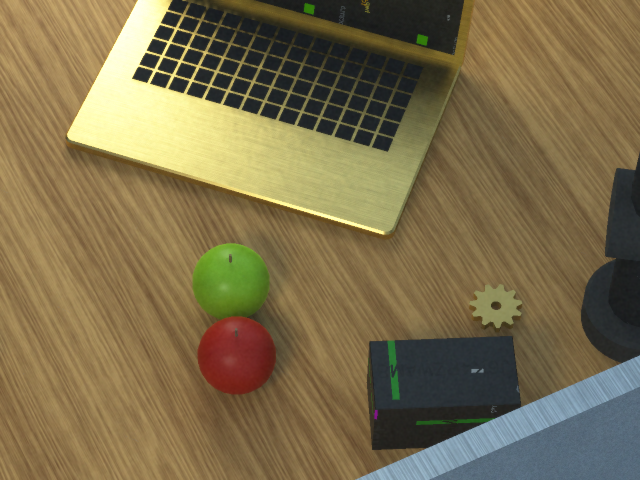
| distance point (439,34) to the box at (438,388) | 43 cm |
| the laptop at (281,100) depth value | 221 cm |
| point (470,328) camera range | 207 cm |
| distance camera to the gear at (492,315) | 207 cm |
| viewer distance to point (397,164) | 217 cm |
